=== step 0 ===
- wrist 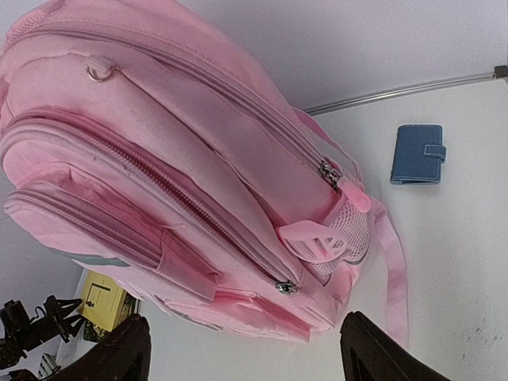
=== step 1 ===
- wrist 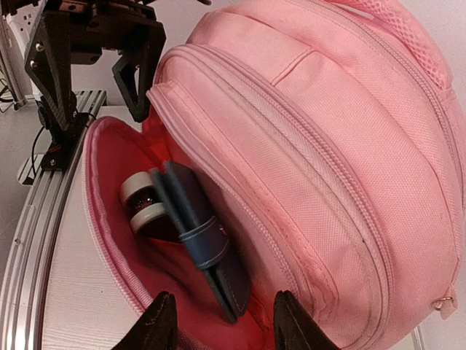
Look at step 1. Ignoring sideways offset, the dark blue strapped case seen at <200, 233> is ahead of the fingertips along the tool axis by 4.8 cm.
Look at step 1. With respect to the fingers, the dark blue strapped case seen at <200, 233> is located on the left.
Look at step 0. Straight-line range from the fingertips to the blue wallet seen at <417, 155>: 36.5 cm.
